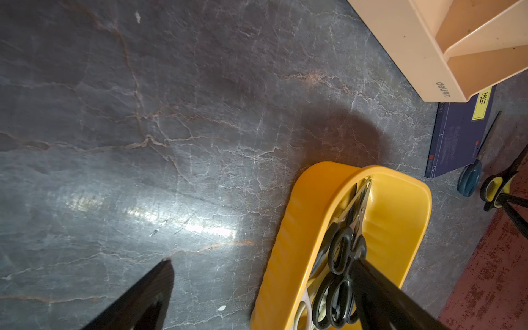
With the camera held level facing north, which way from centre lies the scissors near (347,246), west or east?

East.

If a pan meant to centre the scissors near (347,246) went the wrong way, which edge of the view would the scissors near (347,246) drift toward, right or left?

Right.

